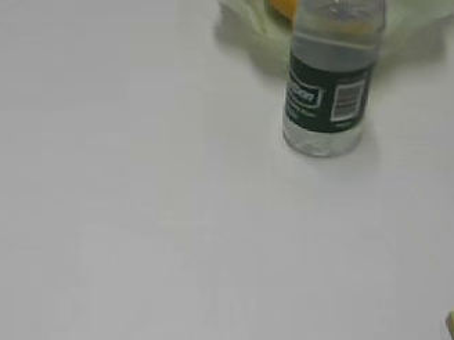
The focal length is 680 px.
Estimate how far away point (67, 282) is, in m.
0.421
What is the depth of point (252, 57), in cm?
57.2
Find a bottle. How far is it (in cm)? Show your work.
Pixel: (339, 13)
Edges: (292, 39), (378, 48)
Apparent size = √((378 − 292)² + (48 − 39)²) = 86 px
Actual size ≈ 5.5 cm
Distance from the camera = focal length × actual size ÷ apparent size = 680 × 5.5 ÷ 86 = 43.5 cm
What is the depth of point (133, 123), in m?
0.517
